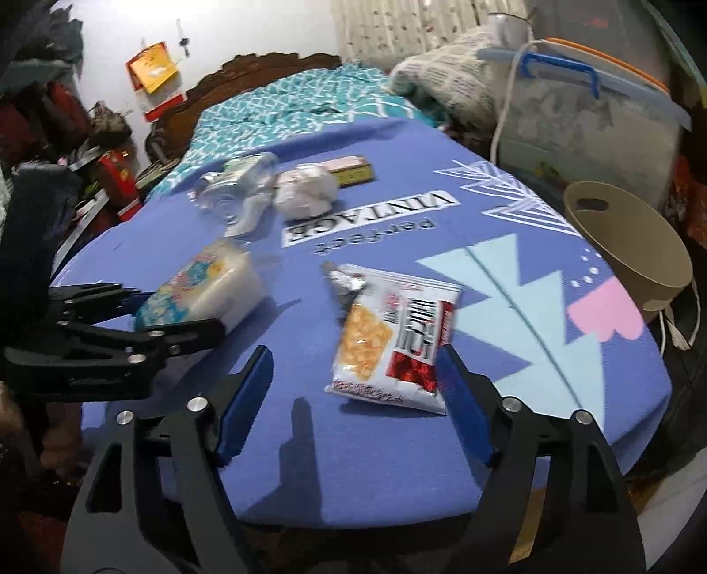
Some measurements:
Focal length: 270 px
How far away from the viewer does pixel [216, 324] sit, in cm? approximately 14.6 cm
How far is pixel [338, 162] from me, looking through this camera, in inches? approximately 12.8 in
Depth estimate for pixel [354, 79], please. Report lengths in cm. approximately 153.9 cm
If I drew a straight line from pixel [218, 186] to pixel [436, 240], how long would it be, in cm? approximately 21.0 cm
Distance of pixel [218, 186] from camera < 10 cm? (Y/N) N
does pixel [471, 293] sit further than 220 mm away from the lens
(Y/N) N
